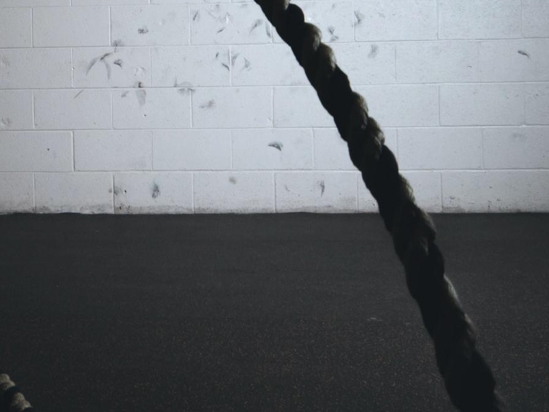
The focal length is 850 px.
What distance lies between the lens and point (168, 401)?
1.58 meters

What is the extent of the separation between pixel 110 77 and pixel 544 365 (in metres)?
2.90

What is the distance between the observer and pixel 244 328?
2.15 m

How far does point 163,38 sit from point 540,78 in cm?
185

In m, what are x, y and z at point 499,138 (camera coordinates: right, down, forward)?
(1.09, -0.33, 4.28)

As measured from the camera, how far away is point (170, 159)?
428cm

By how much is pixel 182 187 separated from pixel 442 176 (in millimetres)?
1283

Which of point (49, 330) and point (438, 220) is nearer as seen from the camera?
point (49, 330)

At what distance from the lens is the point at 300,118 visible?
14.0 feet

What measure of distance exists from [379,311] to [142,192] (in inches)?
86.5

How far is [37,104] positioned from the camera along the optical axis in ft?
13.9

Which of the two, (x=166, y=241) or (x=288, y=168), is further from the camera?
(x=288, y=168)

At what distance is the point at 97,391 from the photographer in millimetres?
1640

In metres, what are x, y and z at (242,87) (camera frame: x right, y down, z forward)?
(-0.16, -0.59, 4.23)

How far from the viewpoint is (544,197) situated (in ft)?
14.2

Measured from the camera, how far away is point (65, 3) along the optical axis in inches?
165

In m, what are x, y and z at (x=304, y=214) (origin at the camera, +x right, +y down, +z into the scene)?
(0.15, 0.04, 4.27)

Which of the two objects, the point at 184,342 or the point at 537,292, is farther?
the point at 537,292

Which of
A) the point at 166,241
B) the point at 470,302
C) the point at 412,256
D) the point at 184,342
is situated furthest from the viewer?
the point at 166,241

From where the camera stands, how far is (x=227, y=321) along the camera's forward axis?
2220 mm

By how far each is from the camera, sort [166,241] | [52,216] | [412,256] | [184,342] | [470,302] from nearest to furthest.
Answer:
[412,256]
[184,342]
[470,302]
[166,241]
[52,216]

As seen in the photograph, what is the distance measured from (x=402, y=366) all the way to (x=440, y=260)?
1.21 m

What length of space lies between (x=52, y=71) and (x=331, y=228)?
163 centimetres
